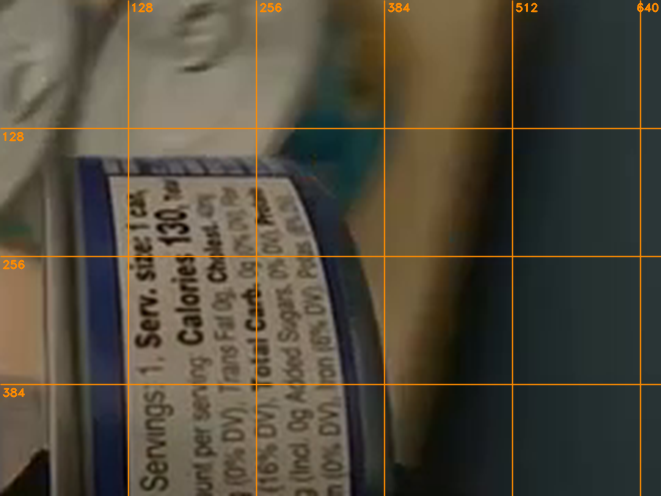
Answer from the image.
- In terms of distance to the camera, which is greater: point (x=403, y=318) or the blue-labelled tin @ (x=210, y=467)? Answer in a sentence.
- I'd go with point (x=403, y=318).
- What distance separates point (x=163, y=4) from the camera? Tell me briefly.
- 235 millimeters.
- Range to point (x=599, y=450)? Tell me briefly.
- Roughly 211 millimeters from the viewpoint.
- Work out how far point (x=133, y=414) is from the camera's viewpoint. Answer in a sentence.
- The depth is 78 millimeters.
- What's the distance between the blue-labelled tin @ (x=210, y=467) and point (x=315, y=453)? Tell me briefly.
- roughly 10 millimeters
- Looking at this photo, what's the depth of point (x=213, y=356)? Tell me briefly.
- Close to 83 millimeters.
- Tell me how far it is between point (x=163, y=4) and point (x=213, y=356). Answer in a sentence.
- I'd say 172 millimeters.
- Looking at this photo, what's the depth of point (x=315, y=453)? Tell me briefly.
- 83 millimeters or so.
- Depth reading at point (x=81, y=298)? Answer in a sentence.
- I'd estimate 83 millimeters.
